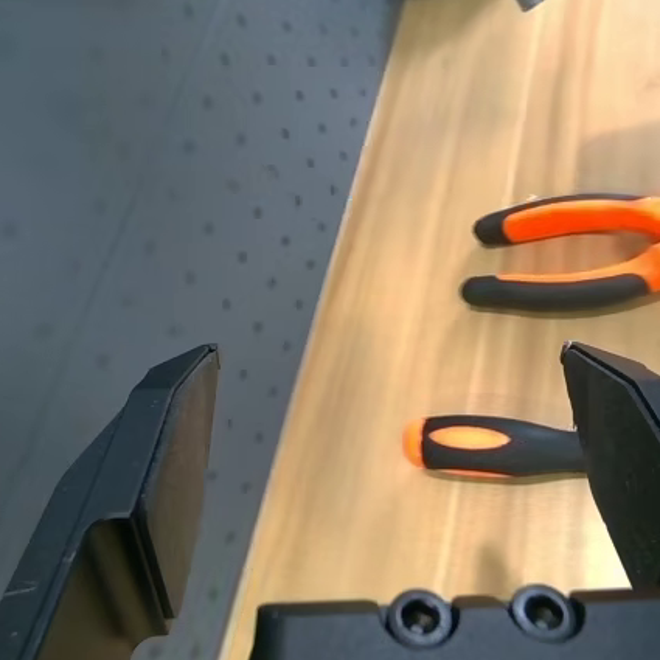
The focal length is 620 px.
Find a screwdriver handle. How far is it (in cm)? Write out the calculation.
Location: (479, 446)
Edges: (493, 416), (493, 477)
Span in the image = 477 - 416 = 61 px
Real span ~ 2.5 cm
Depth = focal length * real span / span in the image = 620 * 2.5 / 61 = 25.4 cm
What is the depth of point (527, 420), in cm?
26.5
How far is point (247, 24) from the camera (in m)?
0.26
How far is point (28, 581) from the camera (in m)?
0.07
